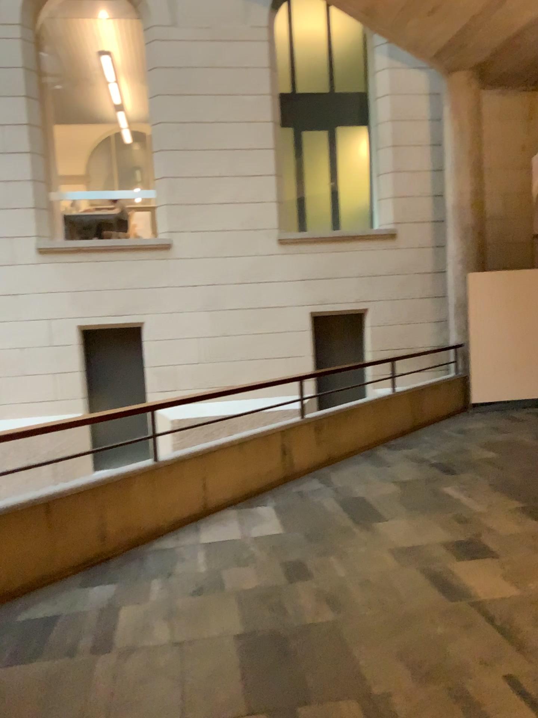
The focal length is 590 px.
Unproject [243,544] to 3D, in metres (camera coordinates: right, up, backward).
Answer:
(-0.18, -1.28, -4.05)

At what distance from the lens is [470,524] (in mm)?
4113

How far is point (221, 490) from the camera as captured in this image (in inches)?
191

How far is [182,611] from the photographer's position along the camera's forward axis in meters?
3.16

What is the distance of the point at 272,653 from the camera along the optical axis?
8.91 feet

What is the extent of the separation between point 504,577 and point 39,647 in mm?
2484

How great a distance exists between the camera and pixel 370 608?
10.1ft

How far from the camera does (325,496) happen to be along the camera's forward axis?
4938mm

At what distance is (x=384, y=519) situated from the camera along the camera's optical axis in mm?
4332

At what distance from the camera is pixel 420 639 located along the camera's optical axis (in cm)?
276

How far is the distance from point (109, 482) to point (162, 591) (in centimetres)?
94

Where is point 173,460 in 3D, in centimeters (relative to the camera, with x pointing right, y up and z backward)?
(-74, -79, -457)

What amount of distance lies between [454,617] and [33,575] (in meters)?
2.44

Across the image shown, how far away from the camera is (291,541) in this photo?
4.05m

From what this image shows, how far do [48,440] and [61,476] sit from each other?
30cm

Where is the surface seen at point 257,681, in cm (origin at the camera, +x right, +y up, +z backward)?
(-5, -138, -252)
